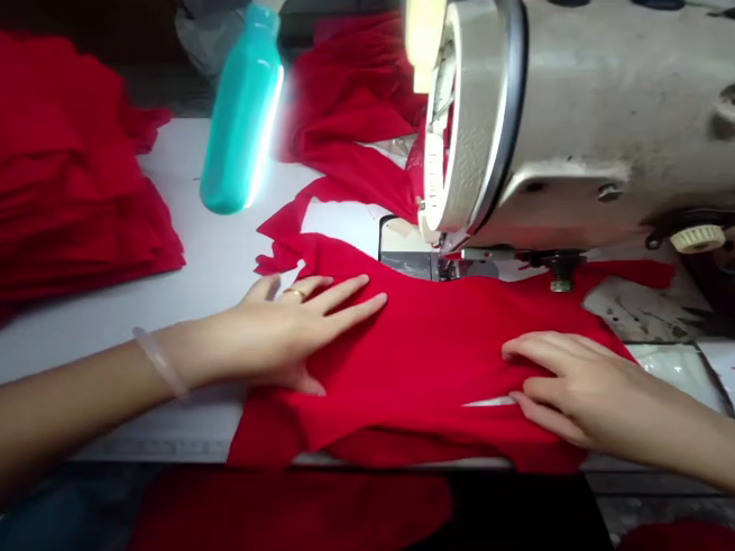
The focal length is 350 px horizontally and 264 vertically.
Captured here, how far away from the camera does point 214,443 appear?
27.2cm

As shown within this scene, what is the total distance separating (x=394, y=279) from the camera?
0.335m

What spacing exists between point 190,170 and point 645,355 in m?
0.537

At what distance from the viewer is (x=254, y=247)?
368 mm

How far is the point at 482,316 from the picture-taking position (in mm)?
295

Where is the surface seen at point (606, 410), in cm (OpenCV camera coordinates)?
(14.0, 10.4, 19.1)

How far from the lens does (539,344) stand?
9.29 inches

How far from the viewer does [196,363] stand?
0.182 metres

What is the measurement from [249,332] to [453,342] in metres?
0.166

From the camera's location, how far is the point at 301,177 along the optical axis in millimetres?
417

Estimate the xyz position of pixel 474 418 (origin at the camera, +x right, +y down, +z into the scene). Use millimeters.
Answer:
(82, 143, 252)

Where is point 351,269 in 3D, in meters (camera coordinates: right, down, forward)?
(-0.015, -0.008, 0.343)

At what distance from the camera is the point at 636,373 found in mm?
207

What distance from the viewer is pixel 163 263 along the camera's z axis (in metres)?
0.339

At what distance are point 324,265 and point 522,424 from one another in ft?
0.798

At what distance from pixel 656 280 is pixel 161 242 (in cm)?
46.4
